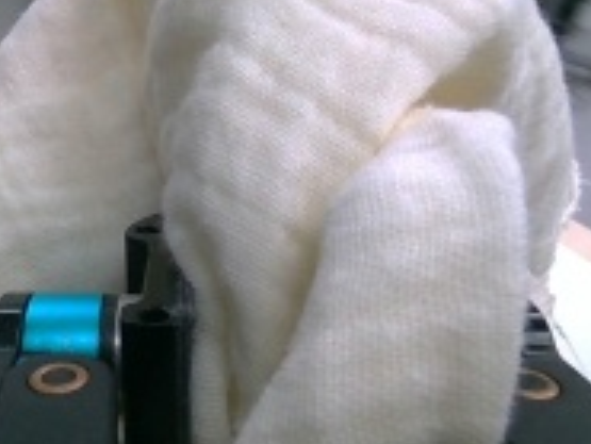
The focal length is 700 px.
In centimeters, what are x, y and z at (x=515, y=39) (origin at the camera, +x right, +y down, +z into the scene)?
(2.7, -2.3, 9.3)

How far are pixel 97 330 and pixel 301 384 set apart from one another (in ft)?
0.098

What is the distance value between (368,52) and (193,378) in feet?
0.147

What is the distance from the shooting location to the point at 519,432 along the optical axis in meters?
0.070

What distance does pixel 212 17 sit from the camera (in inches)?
3.44

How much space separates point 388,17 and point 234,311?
40 mm

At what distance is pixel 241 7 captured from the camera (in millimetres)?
86

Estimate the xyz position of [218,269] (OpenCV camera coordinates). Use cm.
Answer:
(-0.9, 0.6, 8.2)

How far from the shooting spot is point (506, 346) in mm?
70

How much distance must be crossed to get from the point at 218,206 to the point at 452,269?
2.7 cm

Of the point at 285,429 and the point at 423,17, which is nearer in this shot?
the point at 285,429

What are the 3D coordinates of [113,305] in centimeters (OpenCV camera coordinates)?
(-2.4, 1.1, 8.7)

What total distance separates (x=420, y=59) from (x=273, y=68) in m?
0.018

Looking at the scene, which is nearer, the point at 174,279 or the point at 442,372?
the point at 442,372

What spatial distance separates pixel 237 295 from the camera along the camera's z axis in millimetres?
81

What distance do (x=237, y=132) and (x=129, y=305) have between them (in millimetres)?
25

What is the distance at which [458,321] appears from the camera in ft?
0.225

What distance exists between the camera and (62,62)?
5.11 inches

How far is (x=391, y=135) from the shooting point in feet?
0.270

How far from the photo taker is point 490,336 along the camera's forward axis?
69 millimetres
